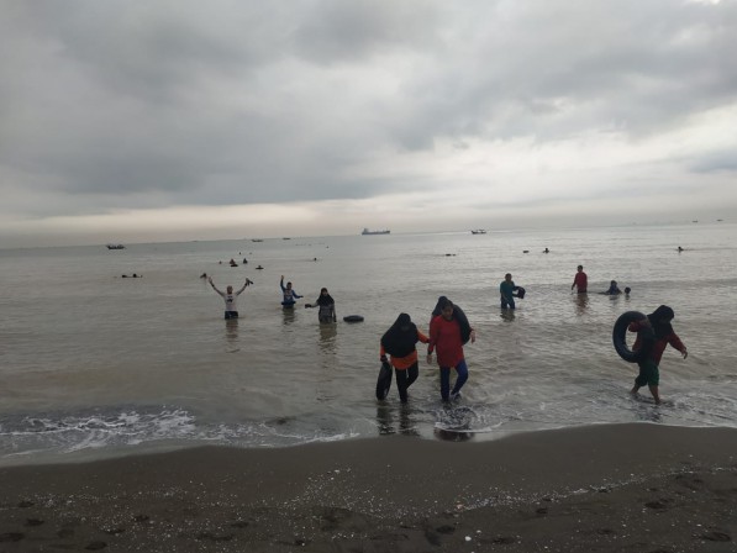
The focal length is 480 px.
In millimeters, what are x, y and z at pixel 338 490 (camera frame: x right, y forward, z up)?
(-329, 5308, -2390)

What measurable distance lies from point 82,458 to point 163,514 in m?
2.32

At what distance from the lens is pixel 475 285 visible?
3302 cm

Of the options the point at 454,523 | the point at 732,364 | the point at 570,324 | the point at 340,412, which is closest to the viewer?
the point at 454,523

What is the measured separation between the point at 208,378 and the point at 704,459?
9282 millimetres

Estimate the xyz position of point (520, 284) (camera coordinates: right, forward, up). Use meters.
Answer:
(10.35, 32.42, -0.56)

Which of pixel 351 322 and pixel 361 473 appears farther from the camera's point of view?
pixel 351 322

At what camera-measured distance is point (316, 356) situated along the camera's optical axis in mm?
12798

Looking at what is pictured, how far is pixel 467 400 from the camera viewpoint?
8614 millimetres

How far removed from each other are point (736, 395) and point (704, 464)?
3.76 m

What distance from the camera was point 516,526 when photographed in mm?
4477

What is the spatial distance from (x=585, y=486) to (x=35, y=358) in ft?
47.8

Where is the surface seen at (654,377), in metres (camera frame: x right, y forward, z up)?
(4.89, 8.13, -1.72)

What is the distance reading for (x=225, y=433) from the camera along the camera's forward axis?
24.1 feet

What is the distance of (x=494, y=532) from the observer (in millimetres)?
4392

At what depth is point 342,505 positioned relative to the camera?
4.98m

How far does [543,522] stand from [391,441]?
2560mm

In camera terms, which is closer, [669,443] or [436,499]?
[436,499]

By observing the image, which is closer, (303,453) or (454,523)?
(454,523)

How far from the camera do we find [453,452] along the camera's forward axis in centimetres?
626

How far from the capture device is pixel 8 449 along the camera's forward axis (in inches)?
269

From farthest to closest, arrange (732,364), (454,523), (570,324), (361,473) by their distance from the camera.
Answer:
(570,324)
(732,364)
(361,473)
(454,523)

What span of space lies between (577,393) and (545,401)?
873 millimetres
